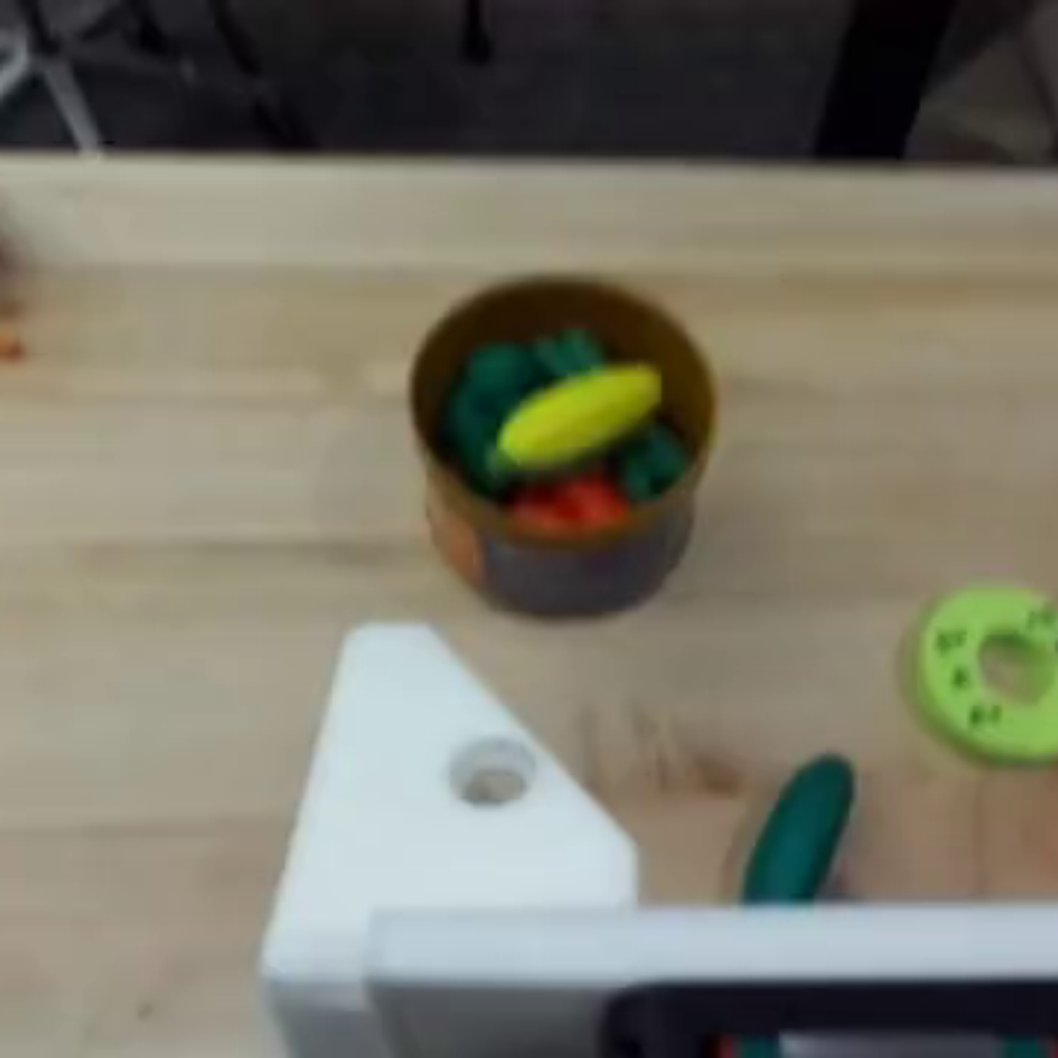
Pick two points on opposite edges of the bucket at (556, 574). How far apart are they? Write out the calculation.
Physical size ~ 16.2 cm
Edge pixels: (562, 280), (562, 615)
Size in pixels = 615 - 280 = 335 px
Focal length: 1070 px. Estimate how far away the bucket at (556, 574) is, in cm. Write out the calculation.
Depth = focal length * physical size / size in pixels = 1070 * 16.2 / 335 = 51.7 cm
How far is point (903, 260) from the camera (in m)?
0.759
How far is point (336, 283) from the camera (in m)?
0.696
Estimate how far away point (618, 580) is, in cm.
50.5
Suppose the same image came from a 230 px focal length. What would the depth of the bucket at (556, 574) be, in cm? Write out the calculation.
Depth = focal length * physical size / size in pixels = 230 * 16.2 / 335 = 11.1 cm
